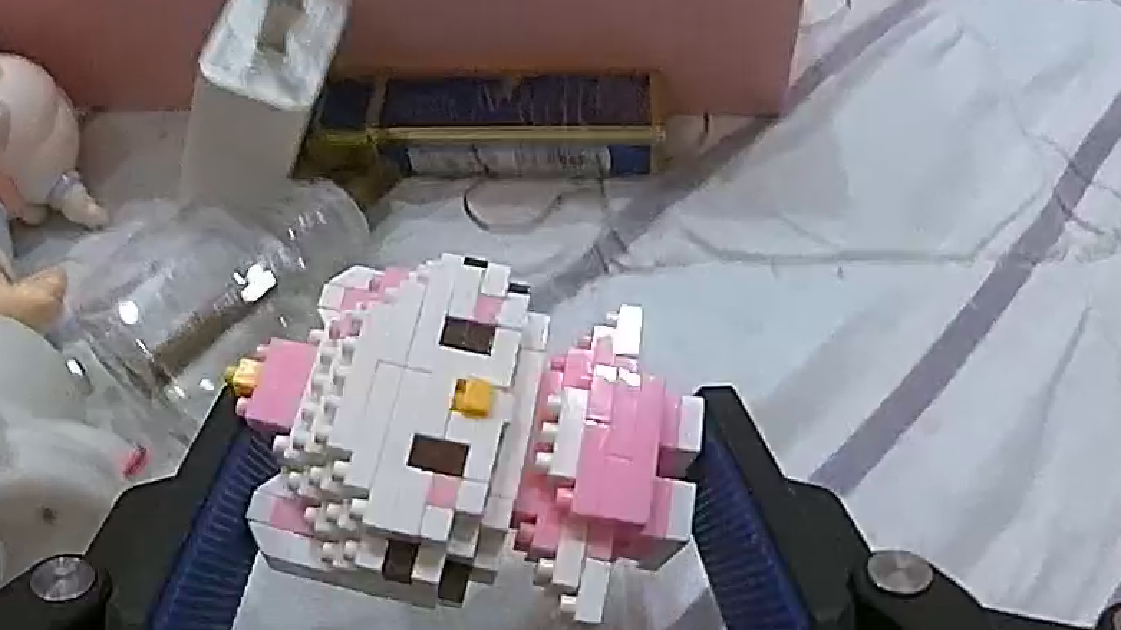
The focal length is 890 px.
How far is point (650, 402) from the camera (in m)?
0.10
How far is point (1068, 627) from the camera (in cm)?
6.5
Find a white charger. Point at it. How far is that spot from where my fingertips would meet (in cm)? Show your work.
Where the fingertips would meet: pixel (479, 430), depth ≈ 12.9 cm
White charger: pixel (261, 73), depth ≈ 16.3 cm
Forward = object depth - fingertip depth = 16.3 - 12.9 = 3.4 cm
Right of the fingertips ≈ -4.1 cm
Down from the fingertips ≈ -5.8 cm
Total distance = sqrt(forward^2 + right^2 + down^2) = sqrt(3.4^2 + (-4.1)^2 + (-5.8)^2) = 7.9 cm
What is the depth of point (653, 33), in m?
0.19
